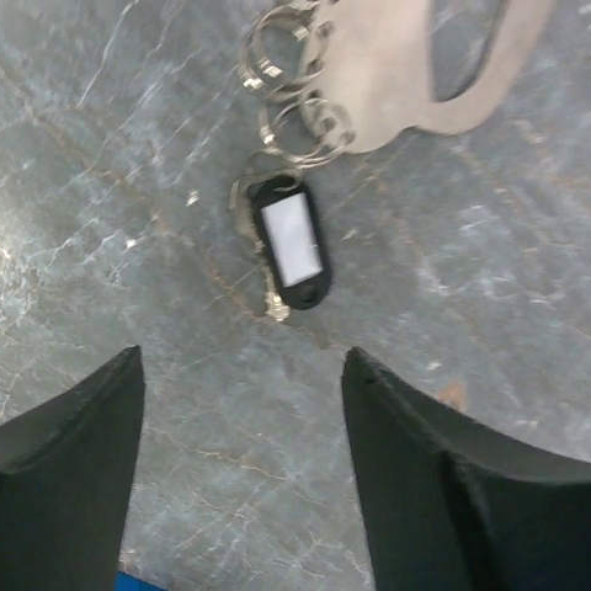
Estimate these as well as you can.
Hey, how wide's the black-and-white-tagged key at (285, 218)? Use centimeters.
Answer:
I'd estimate 2.1 cm.
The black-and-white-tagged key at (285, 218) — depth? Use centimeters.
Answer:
About 17.6 cm.
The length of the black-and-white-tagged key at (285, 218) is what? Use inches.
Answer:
1.9 in, roughly.
